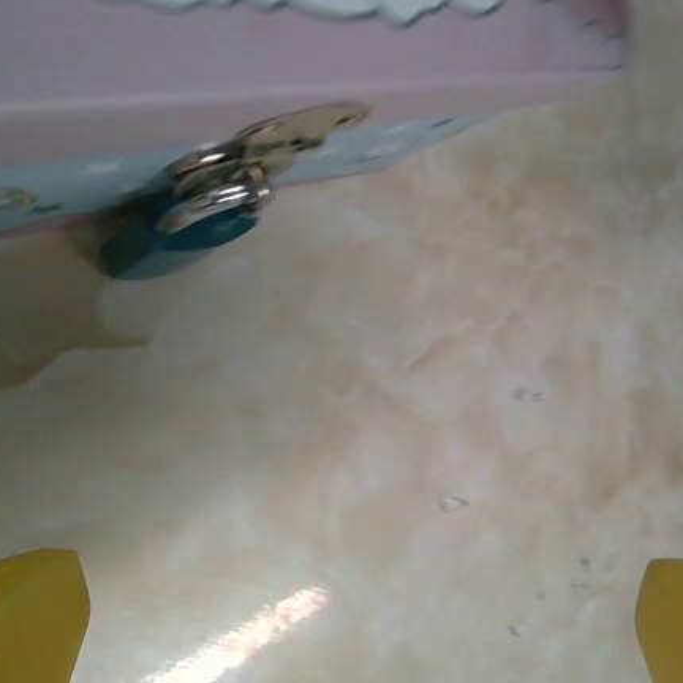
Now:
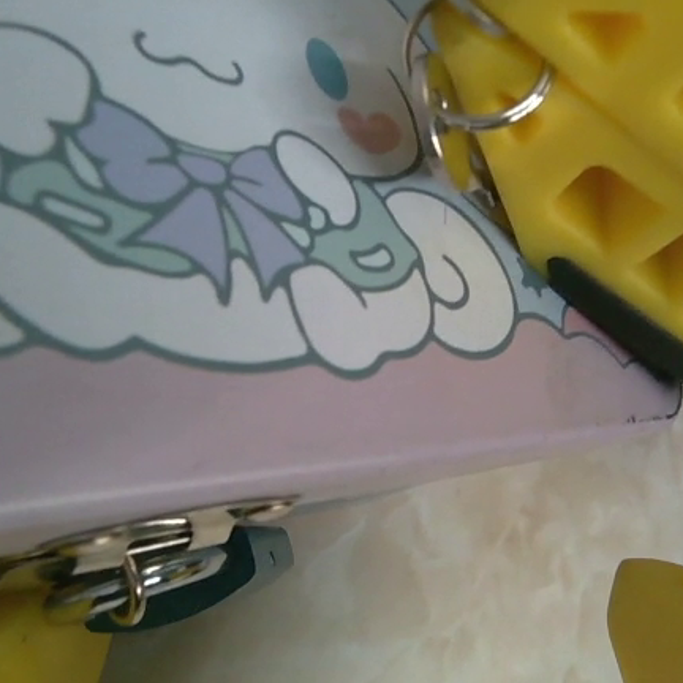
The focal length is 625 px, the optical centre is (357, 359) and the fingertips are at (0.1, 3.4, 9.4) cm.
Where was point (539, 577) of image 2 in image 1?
[509, 241]
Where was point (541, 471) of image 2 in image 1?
[530, 169]
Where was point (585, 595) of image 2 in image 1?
[543, 272]
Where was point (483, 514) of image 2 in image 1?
[473, 176]
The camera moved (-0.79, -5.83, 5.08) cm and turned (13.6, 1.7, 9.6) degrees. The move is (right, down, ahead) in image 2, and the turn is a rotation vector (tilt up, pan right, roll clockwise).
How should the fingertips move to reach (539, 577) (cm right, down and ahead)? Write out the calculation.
In image 1: (509, 241)
Lens distortion: small
Without the rotation = (509, 241) rotated by (-13.6, -1.7, -9.6) degrees = (478, 369)
Disparity in y = 369 - 577 = -208 px
Pixels from centre = 369 - 359 = 10 px
Depth = (focal length · move down - pixels from centre · move ahead) / disparity = (625 · (-5.83) - 10 · 5.08) / (-208) = (-3643.75 - 50.8) / (-208) = -3694.55 / (-208) = 17.8 cm
Right of the camera = (x - centre x) · depth / focal length = (539 - 357) · 17.8 / 625 = 5.2 cm
Down from the camera = (y - centre y) · depth / focal length = (577 - 359) · 17.8 / 625 = 6.2 cm
Offset = (right, down, depth) - fingertips = (5.2, 6.2, 17.8) - (0.1, 3.4, 9.4) = (5.1, 2.8, 8.4) cm
Would the fingertips close on that exact spot? no
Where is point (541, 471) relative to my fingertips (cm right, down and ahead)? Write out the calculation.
In image 1: (530, 169)
Lens distortion: small
Without the rotation = (530, 169) rotated by (-13.6, -1.7, -9.6) degrees = (483, 300)
Disparity in y = 300 - 471 = -171 px
Pixels from centre = 300 - 359 = -59 px
Depth = (focal length · move down - pixels from centre · move ahead) / disparity = (625 · (-5.83) - (-59) · 5.08) / (-171) = (-3643.75 - (-299.72)) / (-171) = -3344.03 / (-171) = 19.6 cm
Right of the camera = (x - centre x) · depth / focal length = (541 - 357) · 19.6 / 625 = 5.8 cm
Down from the camera = (y - centre y) · depth / focal length = (471 - 359) · 19.6 / 625 = 3.5 cm
Offset = (right, down, depth) - fingertips = (5.8, 3.5, 19.6) - (0.1, 3.4, 9.4) = (5.7, 0.1, 10.2) cm
Would the fingertips close on that exact spot? no
